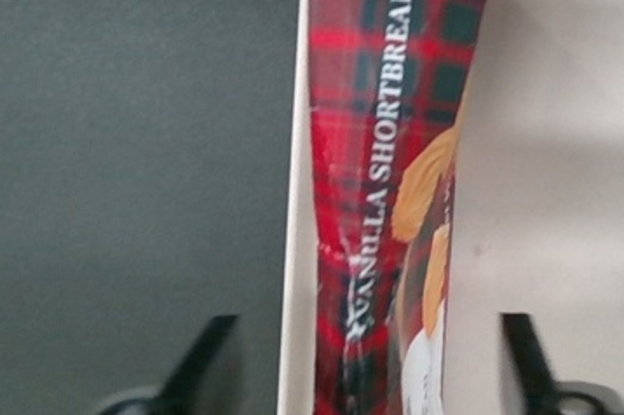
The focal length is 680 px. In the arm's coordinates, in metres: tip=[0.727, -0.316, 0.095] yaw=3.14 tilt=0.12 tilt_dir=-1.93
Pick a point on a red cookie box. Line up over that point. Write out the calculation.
Red cookie box: pixel (384, 199)
Spot straight below the gripper: (364, 337)
Gap right in the picture ≈ 0.005 m
Gap up in the picture ≈ 0.038 m
Picture right, in the arm's axes = (cos(yaw), sin(yaw)) = (cos(3.14), sin(3.14)) = (-1.000, 0.002)
Picture up, in the arm's axes = (-sin(yaw), cos(yaw)) = (-0.002, -1.000)
Move = gap right · picture right + gap up · picture up = 0.005 · (-1.000, 0.002) + 0.038 · (-0.002, -1.000) = (-0.005, -0.038) m
Goal = tip + move = (0.727, -0.316) + (-0.005, -0.038) = (0.722, -0.354) m
Length of the move = √((-0.005)² + (-0.038)²) = 0.038 m
Lined up before the move (within 0.02 m)? 0.038 ≥ 0.02, so no
